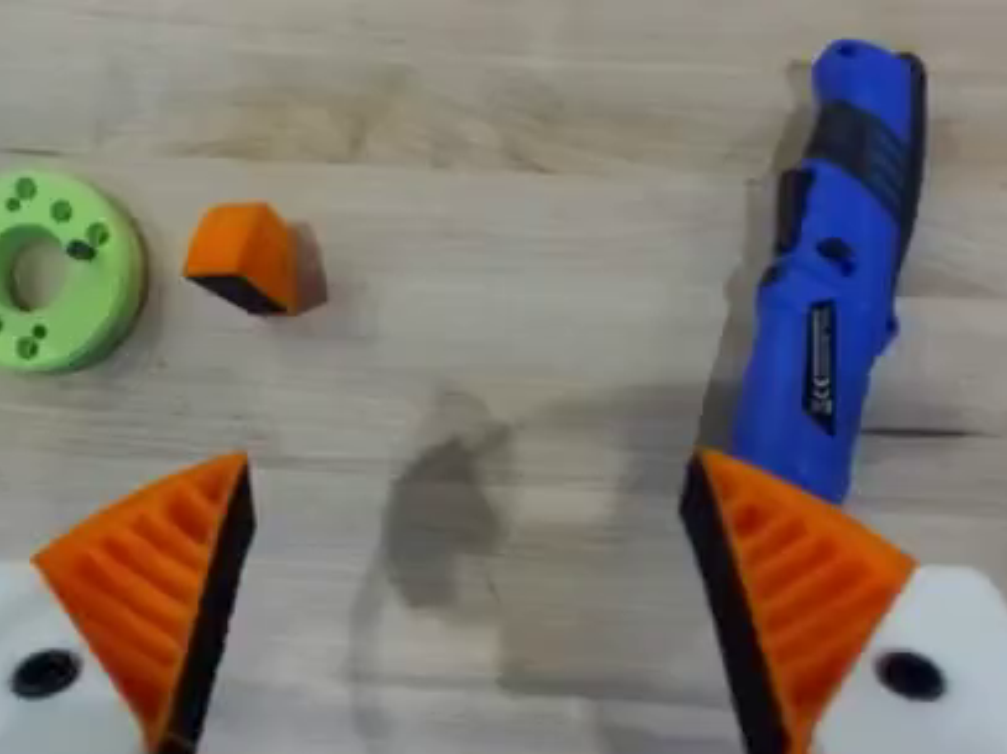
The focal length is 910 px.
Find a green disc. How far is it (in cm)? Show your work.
Position in the image: (35, 206)
Endpoints: (37, 171), (37, 372)
Apparent size = 372 - 171 = 201 px
True size ≈ 8.7 cm
Depth = focal length · true size / apparent size = 910 · 8.7 / 201 = 39.4 cm
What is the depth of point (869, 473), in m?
0.385
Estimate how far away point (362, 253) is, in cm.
40.1
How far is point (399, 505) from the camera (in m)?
0.397
